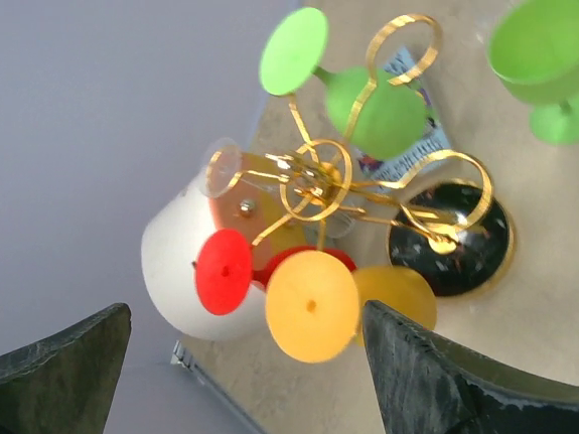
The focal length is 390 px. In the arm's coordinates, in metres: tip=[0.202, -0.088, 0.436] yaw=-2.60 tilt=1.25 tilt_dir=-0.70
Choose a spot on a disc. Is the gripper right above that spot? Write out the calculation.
Disc: pixel (312, 294)
Going straight down, the gripper lands at: (513, 342)
Error right in the picture ≈ -0.055 m
Error up in the picture ≈ 0.026 m
Picture right, in the arm's axes = (cos(yaw), sin(yaw)) = (cos(-2.60), sin(-2.60)) = (-0.857, -0.516)
Picture up, in the arm's axes = (-sin(yaw), cos(yaw)) = (0.516, -0.857)
Move = error right * picture right + error up * picture up = -0.055 * (-0.857, -0.516) + 0.026 * (0.516, -0.857) = (0.061, 0.006) m
New position = tip + move = (0.202, -0.088) + (0.061, 0.006) = (0.263, -0.082) m
Distance to move = sqrt(0.061^2 + 0.006^2) = 0.061 m
Lined up (within 0.02 m)? 0.061 >= 0.02, so no
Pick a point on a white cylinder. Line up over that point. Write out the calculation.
White cylinder: pixel (175, 236)
Going straight down, the gripper lands at: (513, 342)
Error right in the picture ≈ -0.302 m
Error up in the picture ≈ 0.133 m
Picture right, in the arm's axes = (cos(yaw), sin(yaw)) = (cos(-2.60), sin(-2.60)) = (-0.857, -0.516)
Picture up, in the arm's axes = (-sin(yaw), cos(yaw)) = (0.516, -0.857)
Move = error right * picture right + error up * picture up = -0.302 * (-0.857, -0.516) + 0.133 * (0.516, -0.857) = (0.327, 0.042) m
New position = tip + move = (0.202, -0.088) + (0.327, 0.042) = (0.529, -0.046) m
Distance to move = sqrt(0.327^2 + 0.042^2) = 0.330 m
Already lined up (within 0.02 m)? 0.330 >= 0.02, so no
